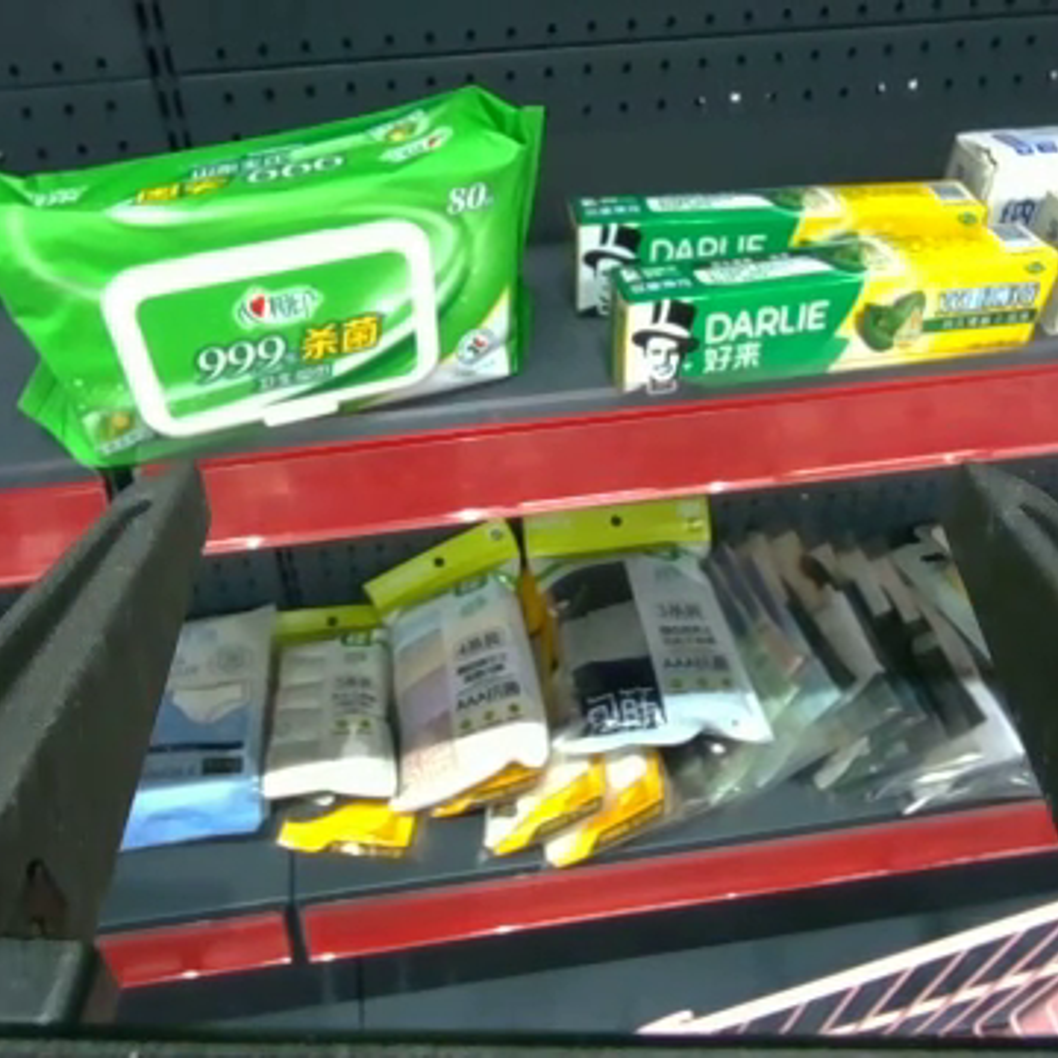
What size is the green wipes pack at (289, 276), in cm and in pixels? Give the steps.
True size ≈ 18.9 cm
Edges: (17, 325), (524, 235)
Size in the image = √((524 − 17)² + (325 − 235)²) = 515 px
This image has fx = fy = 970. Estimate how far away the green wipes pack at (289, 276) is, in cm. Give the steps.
Distance = focal length × true size / size in the image = 970 × 18.9 / 515 = 35.6 cm
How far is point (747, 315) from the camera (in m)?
0.415
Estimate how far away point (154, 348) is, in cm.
34.5
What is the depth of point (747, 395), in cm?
43.3
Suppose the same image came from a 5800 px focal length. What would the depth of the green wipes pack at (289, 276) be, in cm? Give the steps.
Distance = focal length × true size / size in the image = 5800 × 18.9 / 515 = 212.9 cm
